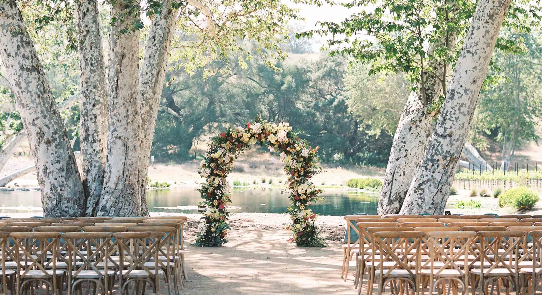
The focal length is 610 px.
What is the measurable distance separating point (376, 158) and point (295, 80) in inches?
402

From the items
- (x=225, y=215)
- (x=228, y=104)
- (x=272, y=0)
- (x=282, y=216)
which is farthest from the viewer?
(x=228, y=104)

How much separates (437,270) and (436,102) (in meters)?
7.08

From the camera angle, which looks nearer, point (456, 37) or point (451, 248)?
point (451, 248)

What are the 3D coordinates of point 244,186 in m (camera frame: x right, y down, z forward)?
(-1.65, 2.41, 37.53)

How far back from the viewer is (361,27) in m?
13.4

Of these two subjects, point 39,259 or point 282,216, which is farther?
point 282,216

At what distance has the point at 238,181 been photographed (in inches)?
1595

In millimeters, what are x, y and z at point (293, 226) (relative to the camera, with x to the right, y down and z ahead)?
(446, 1589, 12354)

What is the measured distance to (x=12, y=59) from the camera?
10.3 meters

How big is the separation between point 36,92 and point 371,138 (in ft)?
137

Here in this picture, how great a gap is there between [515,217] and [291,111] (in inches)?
1778

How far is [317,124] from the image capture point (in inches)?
2088

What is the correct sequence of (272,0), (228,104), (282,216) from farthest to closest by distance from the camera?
1. (228,104)
2. (282,216)
3. (272,0)

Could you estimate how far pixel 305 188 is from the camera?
466 inches

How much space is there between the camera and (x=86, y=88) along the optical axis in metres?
11.2

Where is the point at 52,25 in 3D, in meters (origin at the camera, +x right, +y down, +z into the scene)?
(-7.60, -4.25, 21.13)

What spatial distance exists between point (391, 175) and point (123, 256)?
8013 millimetres

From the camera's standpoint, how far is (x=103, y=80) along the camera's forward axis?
11294 millimetres

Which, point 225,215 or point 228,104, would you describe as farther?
point 228,104

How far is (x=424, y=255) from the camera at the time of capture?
722 cm

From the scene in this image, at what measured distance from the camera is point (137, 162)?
1099cm

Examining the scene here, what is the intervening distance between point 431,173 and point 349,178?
33.1 meters
